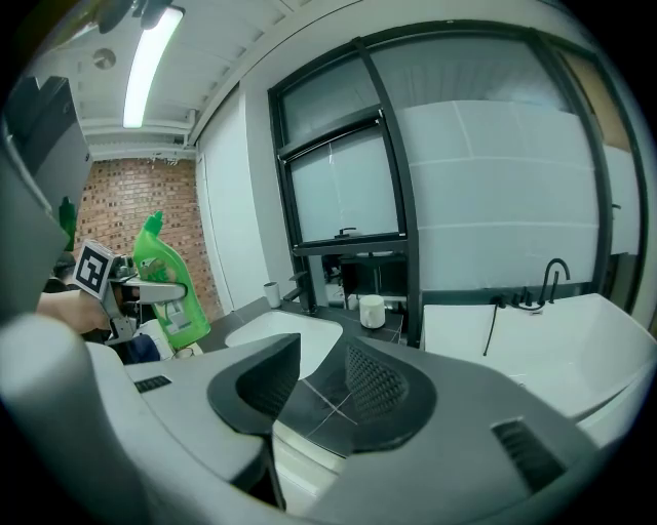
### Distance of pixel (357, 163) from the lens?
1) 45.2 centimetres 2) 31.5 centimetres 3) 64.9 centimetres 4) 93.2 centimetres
4

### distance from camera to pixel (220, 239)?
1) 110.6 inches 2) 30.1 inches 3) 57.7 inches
3

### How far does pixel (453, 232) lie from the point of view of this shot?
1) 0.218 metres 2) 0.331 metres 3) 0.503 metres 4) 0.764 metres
4

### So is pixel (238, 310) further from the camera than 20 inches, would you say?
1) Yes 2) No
1

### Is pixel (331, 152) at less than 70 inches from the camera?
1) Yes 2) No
1

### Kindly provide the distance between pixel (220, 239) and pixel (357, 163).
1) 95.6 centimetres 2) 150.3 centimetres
2

